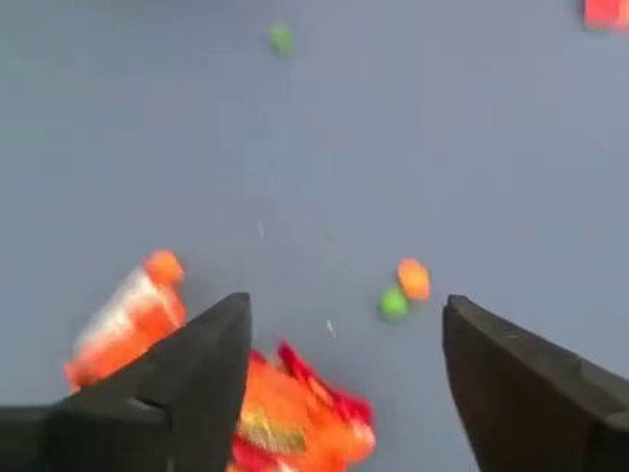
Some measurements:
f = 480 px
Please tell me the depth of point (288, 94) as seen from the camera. The camera is 30.3 cm from point (288, 94).
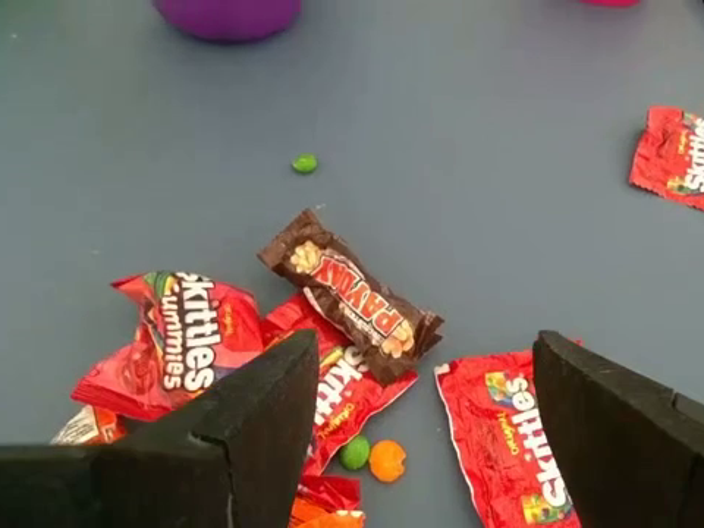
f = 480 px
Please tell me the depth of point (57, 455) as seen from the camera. The camera is 3.6 cm from point (57, 455).
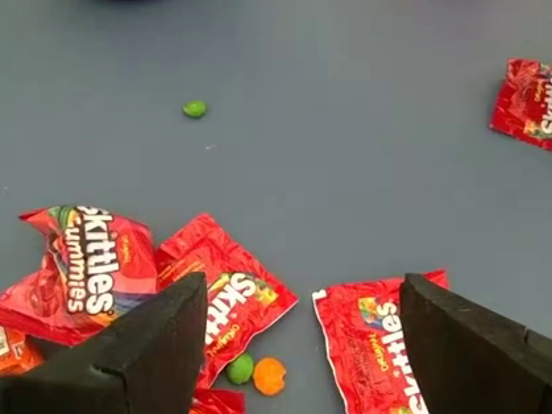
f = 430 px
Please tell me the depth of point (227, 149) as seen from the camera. The camera is 27.7 cm from point (227, 149).
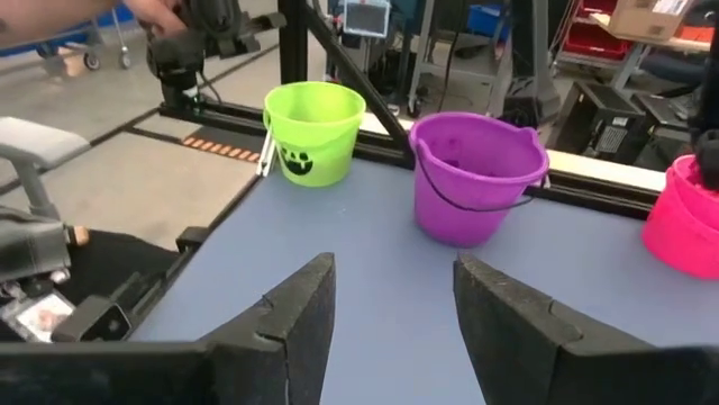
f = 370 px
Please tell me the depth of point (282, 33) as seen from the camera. The camera is 54.2 cm from point (282, 33).
